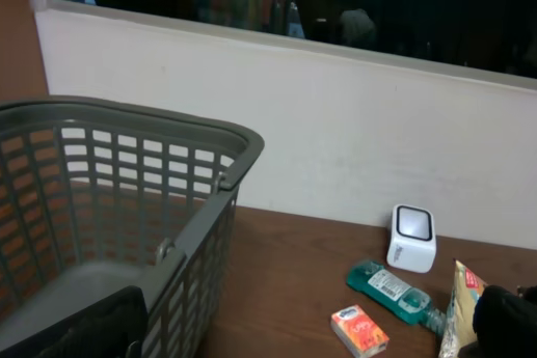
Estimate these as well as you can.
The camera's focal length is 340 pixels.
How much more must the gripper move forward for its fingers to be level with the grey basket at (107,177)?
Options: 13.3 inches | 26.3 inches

13.3 inches

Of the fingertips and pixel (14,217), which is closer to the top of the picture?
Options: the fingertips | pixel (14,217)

pixel (14,217)

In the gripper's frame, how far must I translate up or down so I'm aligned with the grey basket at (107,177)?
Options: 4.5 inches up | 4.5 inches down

4.5 inches down

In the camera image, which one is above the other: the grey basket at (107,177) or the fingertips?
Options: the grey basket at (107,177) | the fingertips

the grey basket at (107,177)

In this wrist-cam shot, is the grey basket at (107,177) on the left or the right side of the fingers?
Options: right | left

left

